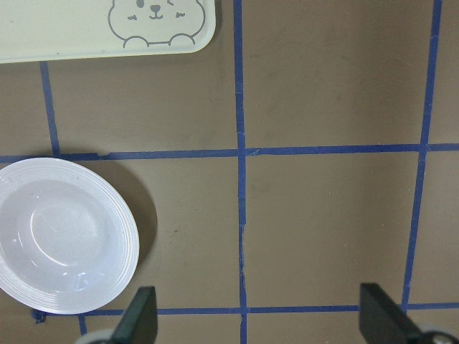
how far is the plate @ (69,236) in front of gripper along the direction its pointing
0.297 m
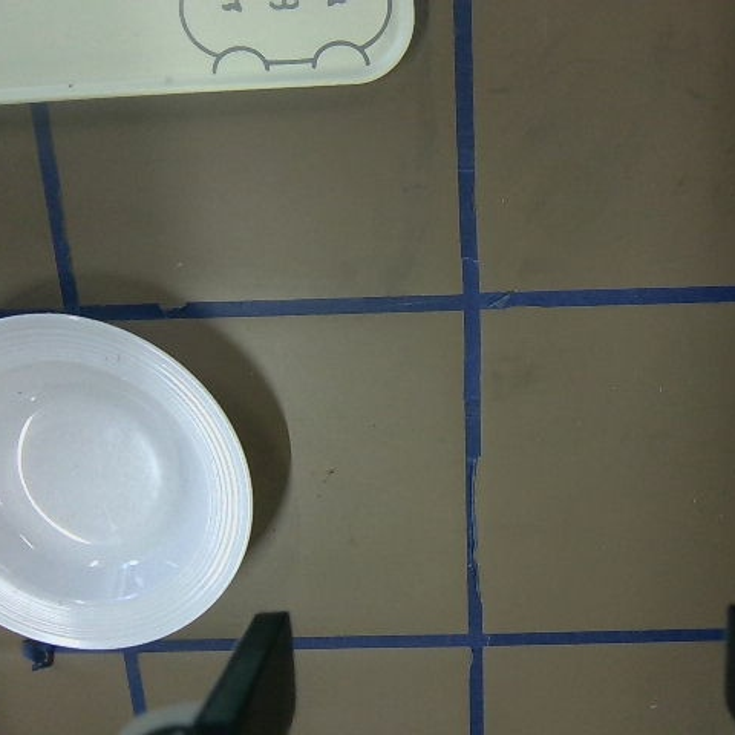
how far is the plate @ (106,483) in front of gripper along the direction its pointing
0.295 m
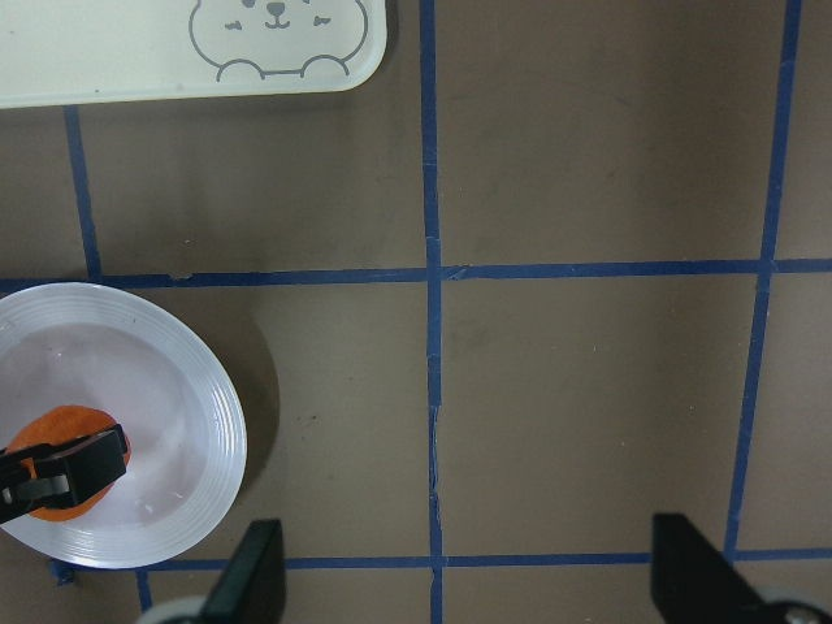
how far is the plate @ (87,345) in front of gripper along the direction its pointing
0.274 m
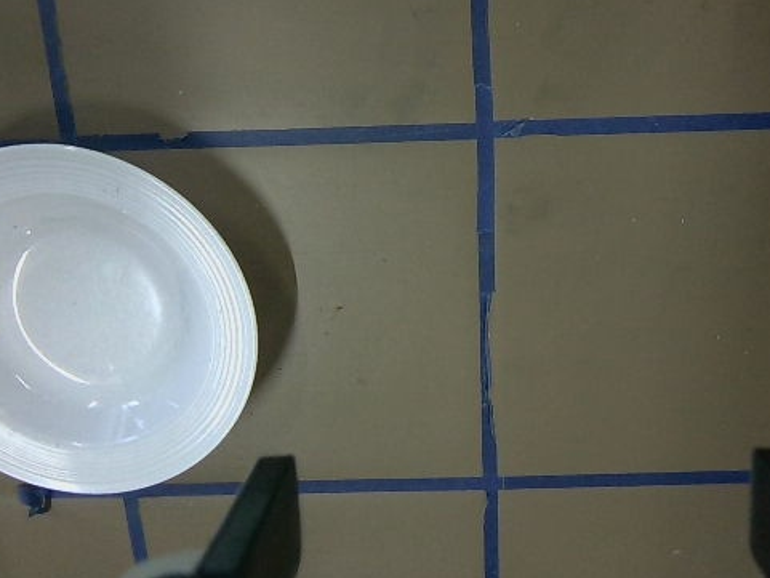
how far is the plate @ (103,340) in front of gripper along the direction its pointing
0.299 m
